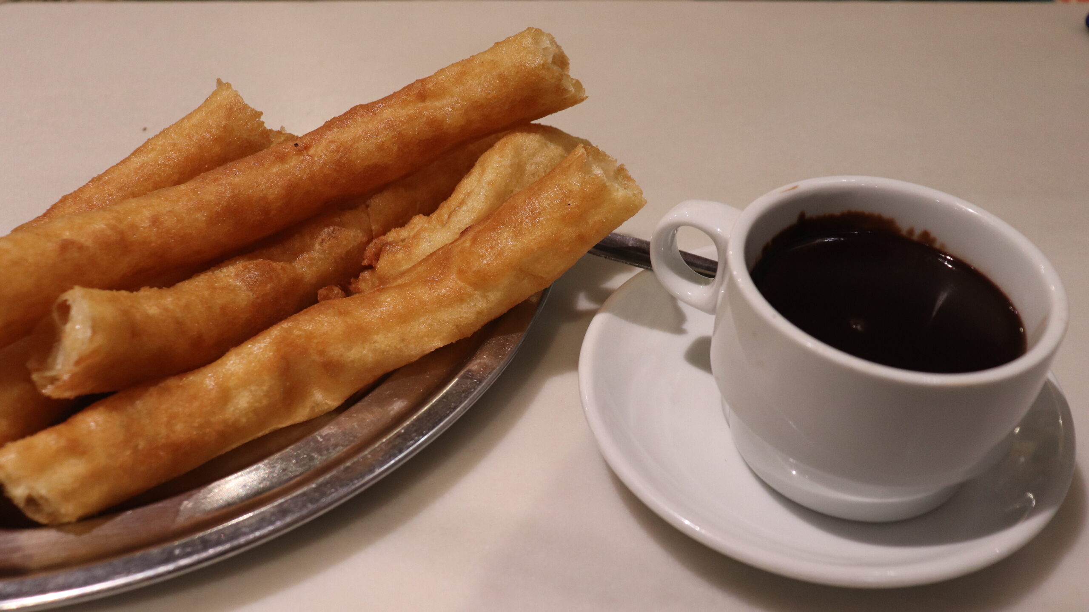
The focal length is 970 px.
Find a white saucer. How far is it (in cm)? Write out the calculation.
Pixel: (753, 516)
Endpoints: (582, 390), (1023, 542)
Size in the image = √((1023 - 582)² + (542 - 390)²) = 466 px
Physical size ≈ 13.3 cm
Depth = focal length · physical size / size in the image = 970 · 13.3 / 466 = 27.7 cm
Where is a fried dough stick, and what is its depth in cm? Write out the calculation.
Pixel: (223, 292)
Endpoints: (34, 380), (498, 138)
Size in the image = √((498 - 34)² + (380 - 138)²) = 523 px
Physical size ≈ 15.9 cm
Depth = focal length · physical size / size in the image = 970 · 15.9 / 523 = 29.5 cm
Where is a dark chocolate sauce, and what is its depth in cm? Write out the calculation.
Pixel: (888, 295)
Endpoints: (763, 251), (1023, 343)
Size in the image = √((1023 - 763)² + (343 - 251)²) = 276 px
Physical size ≈ 7.7 cm
Depth = focal length · physical size / size in the image = 970 · 7.7 / 276 = 27.1 cm
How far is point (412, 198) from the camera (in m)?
0.349
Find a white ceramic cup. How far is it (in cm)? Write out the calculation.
Pixel: (840, 392)
Endpoints: (654, 261), (1016, 425)
Size in the image = √((1016 - 654)² + (425 - 261)²) = 397 px
Physical size ≈ 10.5 cm
Depth = focal length · physical size / size in the image = 970 · 10.5 / 397 = 25.7 cm
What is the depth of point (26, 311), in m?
0.273
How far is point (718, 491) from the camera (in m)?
0.280
